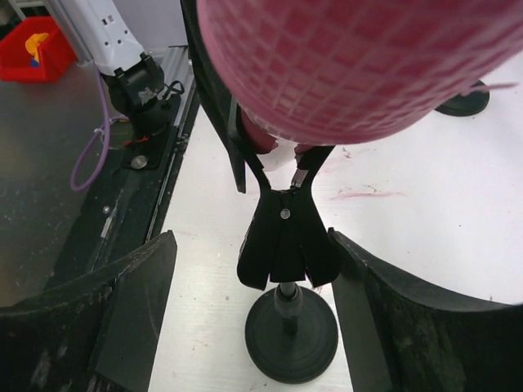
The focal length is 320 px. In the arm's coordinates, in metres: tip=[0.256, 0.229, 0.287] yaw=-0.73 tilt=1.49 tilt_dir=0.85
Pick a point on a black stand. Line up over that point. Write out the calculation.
Black stand: pixel (291, 327)
Where the gripper would land: (276, 350)
Gap right in the image: about 0.018 m
Gap up in the image: about 0.019 m
Image right, in the arm's axes = (cos(yaw), sin(yaw)) = (cos(-0.73), sin(-0.73)) = (0.745, -0.667)
Image up, in the arm's axes = (-sin(yaw), cos(yaw)) = (0.667, 0.745)
Move = gap right * image right + gap up * image up = 0.018 * (0.745, -0.667) + 0.019 * (0.667, 0.745) = (0.026, 0.002) m
Target = tip + move = (0.256, 0.229) + (0.026, 0.002) = (0.282, 0.231) m
Length of the move = sqrt(0.026^2 + 0.002^2) = 0.026 m
Lined up already (within 0.02 m)? 0.026 >= 0.02, so no
